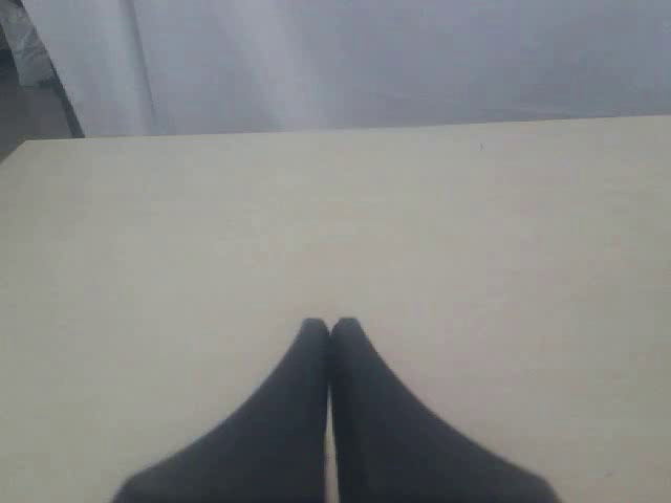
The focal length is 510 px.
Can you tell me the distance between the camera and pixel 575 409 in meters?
0.322

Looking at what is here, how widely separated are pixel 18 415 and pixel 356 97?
661 millimetres

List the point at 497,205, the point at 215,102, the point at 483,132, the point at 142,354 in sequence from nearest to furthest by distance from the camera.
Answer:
the point at 142,354, the point at 497,205, the point at 483,132, the point at 215,102

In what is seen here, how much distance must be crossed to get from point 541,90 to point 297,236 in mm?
549

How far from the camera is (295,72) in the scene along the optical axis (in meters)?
0.822

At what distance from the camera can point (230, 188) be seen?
1.928 ft

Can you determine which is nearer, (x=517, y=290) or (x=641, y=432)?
(x=641, y=432)

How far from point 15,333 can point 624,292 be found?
1.550ft

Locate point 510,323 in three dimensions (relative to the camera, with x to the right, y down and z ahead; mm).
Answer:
(132, 71, 387)

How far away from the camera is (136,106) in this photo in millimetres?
855

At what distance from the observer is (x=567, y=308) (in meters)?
0.399

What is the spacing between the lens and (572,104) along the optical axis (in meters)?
0.845

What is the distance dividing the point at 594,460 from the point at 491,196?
12.01 inches

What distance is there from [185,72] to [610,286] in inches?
26.63

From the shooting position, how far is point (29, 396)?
0.344 m

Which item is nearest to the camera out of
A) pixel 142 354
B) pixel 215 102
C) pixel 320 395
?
pixel 320 395

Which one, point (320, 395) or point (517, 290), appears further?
point (517, 290)

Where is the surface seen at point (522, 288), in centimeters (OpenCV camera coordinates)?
(15.3, 4.9, 41.9)

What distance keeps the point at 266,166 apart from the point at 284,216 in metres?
0.126

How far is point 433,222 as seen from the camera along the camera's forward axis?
50.9 centimetres

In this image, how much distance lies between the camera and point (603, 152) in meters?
0.633

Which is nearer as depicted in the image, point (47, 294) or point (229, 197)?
point (47, 294)

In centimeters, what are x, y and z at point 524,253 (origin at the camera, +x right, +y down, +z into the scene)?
(17.0, 2.2, 46.1)
